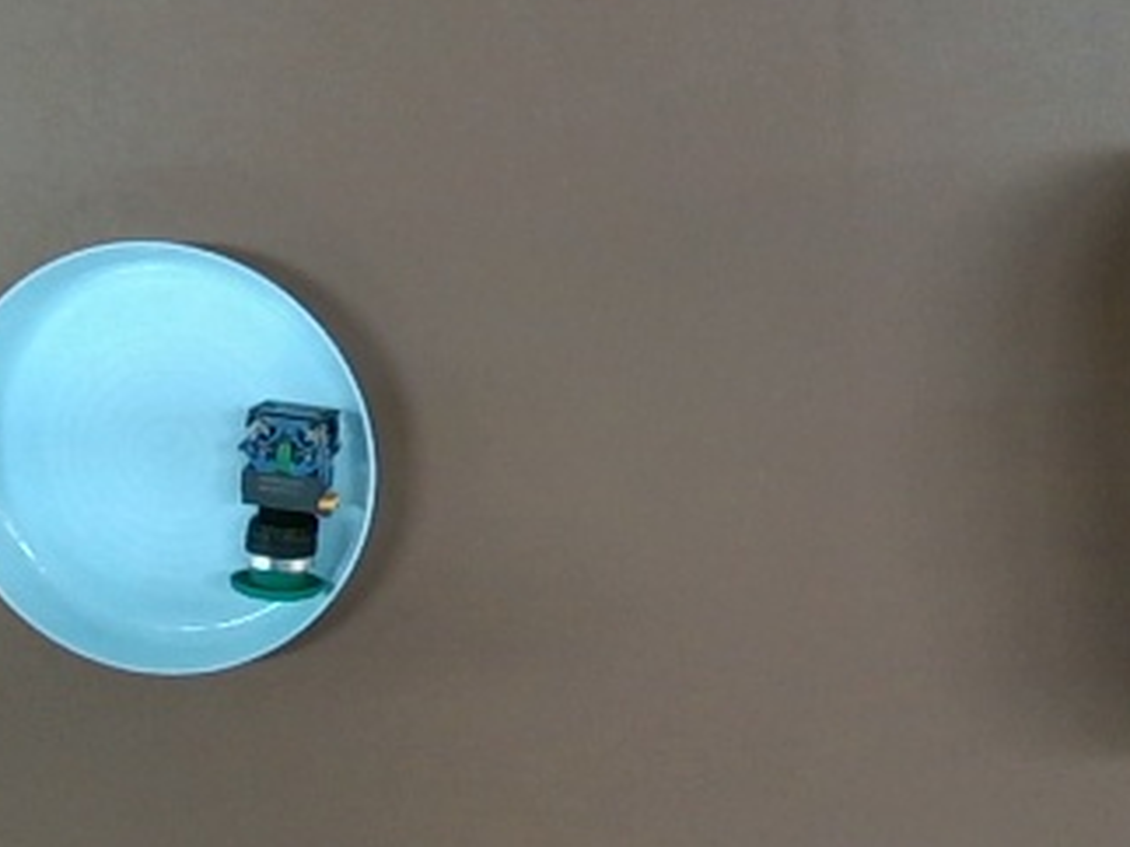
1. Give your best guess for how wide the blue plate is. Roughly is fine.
186 millimeters
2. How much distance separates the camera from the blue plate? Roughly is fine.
574 millimeters
